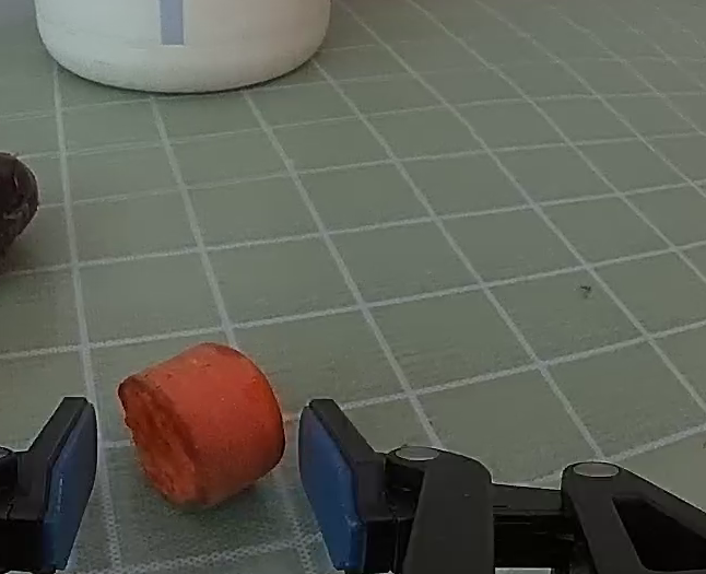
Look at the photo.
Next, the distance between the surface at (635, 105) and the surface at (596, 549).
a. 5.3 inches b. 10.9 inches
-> b. 10.9 inches
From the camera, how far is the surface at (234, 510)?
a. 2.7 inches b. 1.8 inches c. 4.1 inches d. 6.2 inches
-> d. 6.2 inches
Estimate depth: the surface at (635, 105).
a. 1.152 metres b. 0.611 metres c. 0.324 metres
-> c. 0.324 metres
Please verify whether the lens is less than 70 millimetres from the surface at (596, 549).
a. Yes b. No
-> b. No
